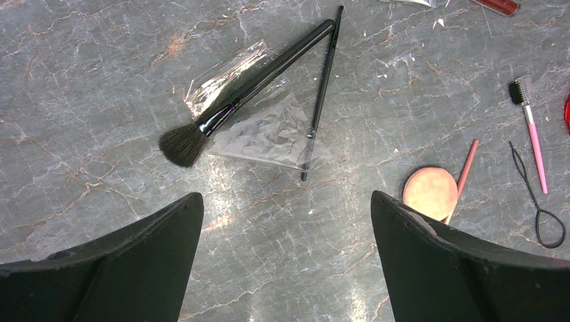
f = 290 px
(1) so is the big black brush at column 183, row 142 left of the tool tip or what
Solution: Yes.
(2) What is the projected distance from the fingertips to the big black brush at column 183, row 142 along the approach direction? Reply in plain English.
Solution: 9.4 cm from the fingertips.
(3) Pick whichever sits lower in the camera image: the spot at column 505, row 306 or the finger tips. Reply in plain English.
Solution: In the camera image, the spot at column 505, row 306 appears lower than the finger tips.
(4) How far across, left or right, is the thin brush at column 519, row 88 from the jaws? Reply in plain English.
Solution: Best guess: 23.6 cm right.
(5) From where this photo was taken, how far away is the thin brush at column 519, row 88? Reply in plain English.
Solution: Looks like 29.1 cm.
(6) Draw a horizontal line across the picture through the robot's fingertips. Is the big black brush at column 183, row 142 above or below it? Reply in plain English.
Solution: In the picture, the big black brush at column 183, row 142 is above the robot's fingertips.
